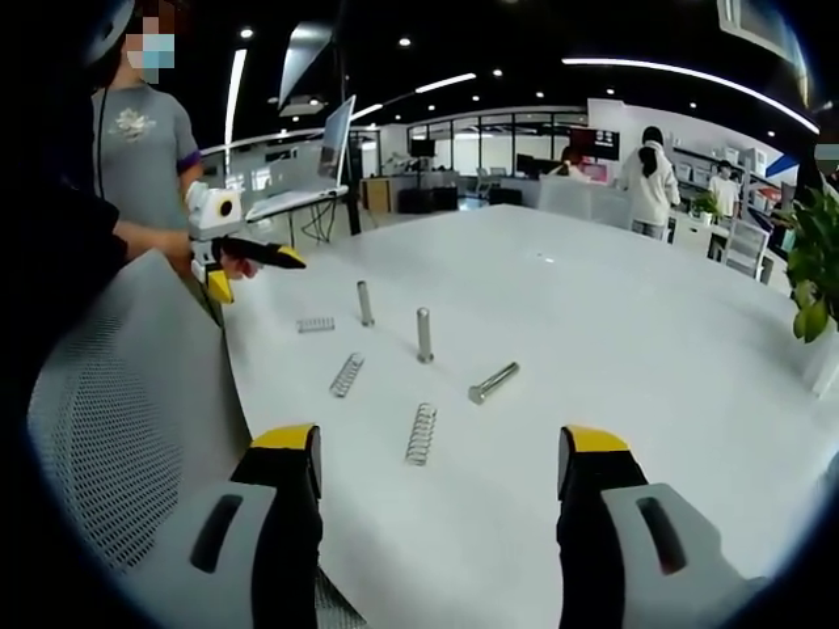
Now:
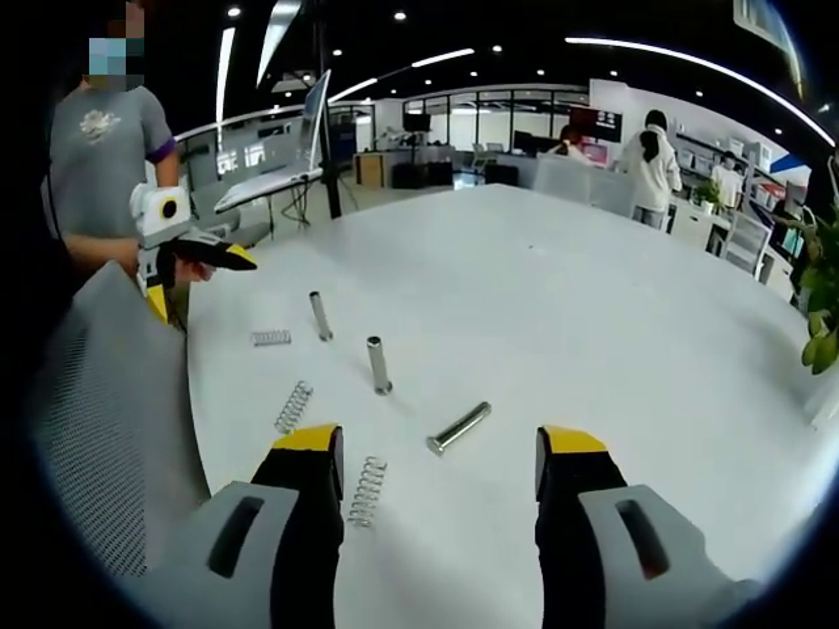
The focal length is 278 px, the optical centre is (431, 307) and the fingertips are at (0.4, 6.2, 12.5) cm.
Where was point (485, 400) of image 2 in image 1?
[514, 361]
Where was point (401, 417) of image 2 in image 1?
[443, 378]
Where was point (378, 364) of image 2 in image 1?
[424, 335]
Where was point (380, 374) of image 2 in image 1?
[425, 344]
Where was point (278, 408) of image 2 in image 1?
[331, 377]
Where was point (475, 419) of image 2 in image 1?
[506, 376]
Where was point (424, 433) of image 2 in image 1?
[465, 387]
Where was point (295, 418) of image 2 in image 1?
[348, 385]
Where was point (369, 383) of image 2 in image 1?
[412, 354]
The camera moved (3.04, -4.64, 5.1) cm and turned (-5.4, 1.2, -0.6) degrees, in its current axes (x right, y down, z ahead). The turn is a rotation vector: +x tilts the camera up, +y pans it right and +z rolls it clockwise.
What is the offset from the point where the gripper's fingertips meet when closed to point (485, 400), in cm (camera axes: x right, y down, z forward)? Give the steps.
In image 1: (514, 361)
Lens distortion: small
Corrected for the turn = (514, 361) rotated by (5.4, -1.2, 0.6) degrees = (506, 335)
Shift in y = 335 - 400 = -65 px
Pixels from centre = 335 - 307 = 28 px
Depth = (focal length · move down - pixels from centre · move ahead) / shift = (278 · (-4.64) - 28 · 5.1) / (-65) = (-1289.92 - 142.8) / (-65) = -1432.72 / (-65) = 22.0 cm
Right of the camera ≈ 4.5 cm
Down from the camera ≈ 7.7 cm
Offset = (right, down, depth) - fingertips = (4.5, 7.7, 22.0) - (0.4, 6.2, 12.5) = (4.1, 1.5, 9.5) cm
Between the fingers? no
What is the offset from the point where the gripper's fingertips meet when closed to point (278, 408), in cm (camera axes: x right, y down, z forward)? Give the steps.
In image 1: (331, 377)
Lens distortion: too large to triangulate
Depth by eye ≈ 21.1 cm
Right of the camera ≈ -13.8 cm
Down from the camera ≈ 9.1 cm
Offset = (right, down, depth) - fingertips = (-13.8, 9.1, 21.1) - (0.4, 6.2, 12.5) = (-14.2, 2.9, 8.6) cm
Between the fingers? no
